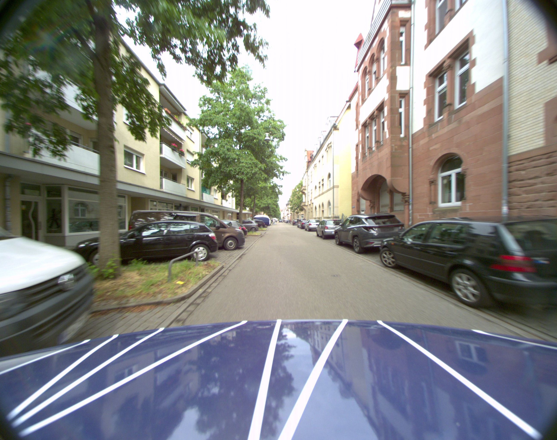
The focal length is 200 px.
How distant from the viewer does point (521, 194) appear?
530cm

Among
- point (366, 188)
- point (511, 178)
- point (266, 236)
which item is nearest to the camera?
point (511, 178)

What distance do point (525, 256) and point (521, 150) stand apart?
4330 mm

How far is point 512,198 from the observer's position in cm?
552

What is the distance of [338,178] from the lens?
23162mm

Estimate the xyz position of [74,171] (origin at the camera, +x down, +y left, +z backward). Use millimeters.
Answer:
(-2288, 9261, -8820)

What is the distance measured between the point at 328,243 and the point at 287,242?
9.02 feet

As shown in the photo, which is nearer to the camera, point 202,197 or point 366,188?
point 366,188

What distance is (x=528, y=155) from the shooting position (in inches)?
203

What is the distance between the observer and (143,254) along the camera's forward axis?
238 inches

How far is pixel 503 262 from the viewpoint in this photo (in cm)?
273

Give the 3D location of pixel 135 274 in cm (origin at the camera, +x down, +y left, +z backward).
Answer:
(130, 360, -488)

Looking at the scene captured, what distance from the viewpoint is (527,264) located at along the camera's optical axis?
251 cm

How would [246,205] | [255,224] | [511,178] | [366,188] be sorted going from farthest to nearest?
[246,205] → [255,224] → [366,188] → [511,178]

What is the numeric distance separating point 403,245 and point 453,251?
4.94 ft

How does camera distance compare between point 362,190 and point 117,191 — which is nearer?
point 117,191

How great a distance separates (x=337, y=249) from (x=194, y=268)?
22.0ft

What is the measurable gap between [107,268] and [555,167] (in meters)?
10.3

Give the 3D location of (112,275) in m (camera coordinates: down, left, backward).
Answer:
(1.13, 3.58, -4.18)

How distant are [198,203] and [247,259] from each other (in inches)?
550

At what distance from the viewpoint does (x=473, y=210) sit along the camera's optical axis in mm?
6628

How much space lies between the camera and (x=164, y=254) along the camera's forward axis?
631cm

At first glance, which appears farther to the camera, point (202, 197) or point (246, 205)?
point (246, 205)
